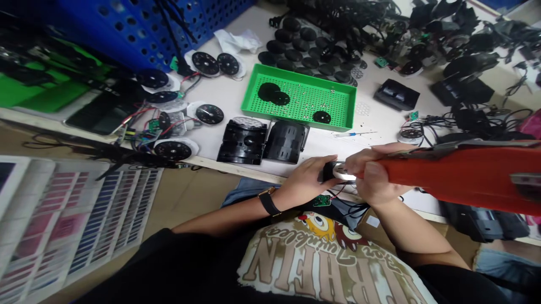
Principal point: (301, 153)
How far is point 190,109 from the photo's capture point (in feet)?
0.801

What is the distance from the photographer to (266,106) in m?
0.307

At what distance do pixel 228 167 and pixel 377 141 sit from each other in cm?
36.7

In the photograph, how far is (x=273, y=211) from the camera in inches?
9.32

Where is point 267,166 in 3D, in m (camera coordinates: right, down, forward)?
(-0.073, 0.038, 0.292)

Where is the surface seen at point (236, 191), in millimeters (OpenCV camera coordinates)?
(-209, 163, 437)

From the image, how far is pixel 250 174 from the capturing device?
10.70 inches

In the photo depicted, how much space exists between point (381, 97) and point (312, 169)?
0.336 meters

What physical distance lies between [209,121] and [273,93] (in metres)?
0.161

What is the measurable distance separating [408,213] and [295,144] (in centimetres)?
24.1

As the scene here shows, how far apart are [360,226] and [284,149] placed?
0.545 meters

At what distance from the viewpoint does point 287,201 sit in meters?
0.234

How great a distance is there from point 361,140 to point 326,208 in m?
0.255

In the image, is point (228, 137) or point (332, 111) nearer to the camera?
point (228, 137)

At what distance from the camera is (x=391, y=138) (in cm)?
37.1

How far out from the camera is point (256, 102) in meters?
0.304

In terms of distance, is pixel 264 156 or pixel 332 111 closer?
pixel 264 156

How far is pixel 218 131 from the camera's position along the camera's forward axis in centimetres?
28.1

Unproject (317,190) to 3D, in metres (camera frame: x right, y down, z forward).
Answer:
(0.028, 0.087, 0.242)

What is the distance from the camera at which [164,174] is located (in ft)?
2.765
